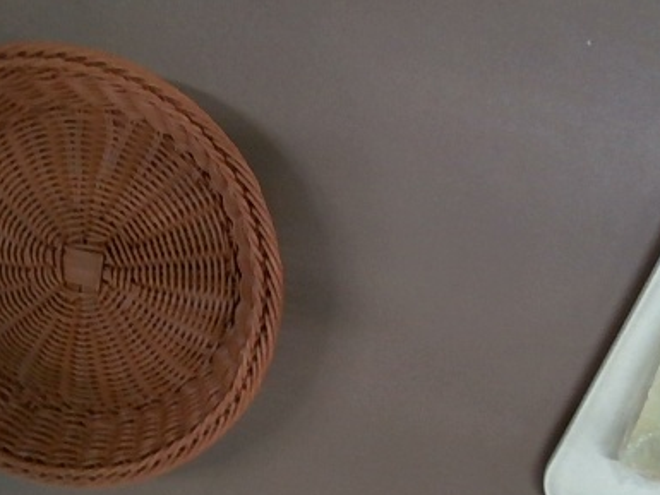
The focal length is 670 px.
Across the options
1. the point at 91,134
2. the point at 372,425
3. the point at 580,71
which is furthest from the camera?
the point at 372,425

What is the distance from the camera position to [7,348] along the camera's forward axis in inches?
19.42

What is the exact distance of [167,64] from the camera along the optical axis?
453 mm

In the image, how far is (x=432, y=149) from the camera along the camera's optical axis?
44.3cm

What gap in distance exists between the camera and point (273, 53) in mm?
444

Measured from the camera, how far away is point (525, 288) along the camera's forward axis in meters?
0.45

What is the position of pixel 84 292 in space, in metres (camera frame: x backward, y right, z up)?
(-0.476, -0.171, -0.031)

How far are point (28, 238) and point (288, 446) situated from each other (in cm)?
23.7

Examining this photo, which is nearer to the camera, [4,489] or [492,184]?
[492,184]

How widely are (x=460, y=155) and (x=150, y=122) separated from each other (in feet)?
0.68

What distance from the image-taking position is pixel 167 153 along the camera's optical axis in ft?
1.49

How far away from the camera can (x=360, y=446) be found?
0.49 m

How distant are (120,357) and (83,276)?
63 mm

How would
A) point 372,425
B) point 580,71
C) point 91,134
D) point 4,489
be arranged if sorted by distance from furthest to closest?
point 4,489
point 372,425
point 91,134
point 580,71

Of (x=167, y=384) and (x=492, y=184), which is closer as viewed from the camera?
(x=492, y=184)

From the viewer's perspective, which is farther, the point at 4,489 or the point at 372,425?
the point at 4,489

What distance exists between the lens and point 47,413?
19.45 inches

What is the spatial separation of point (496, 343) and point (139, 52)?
31.6 cm

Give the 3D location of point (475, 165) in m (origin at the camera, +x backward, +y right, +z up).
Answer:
(-0.442, 0.098, 0.055)

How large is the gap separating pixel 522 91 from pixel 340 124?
0.12 meters

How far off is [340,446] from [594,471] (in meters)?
0.19

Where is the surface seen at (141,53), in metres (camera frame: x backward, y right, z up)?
(-0.454, -0.126, 0.130)

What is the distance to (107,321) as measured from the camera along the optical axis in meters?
0.48
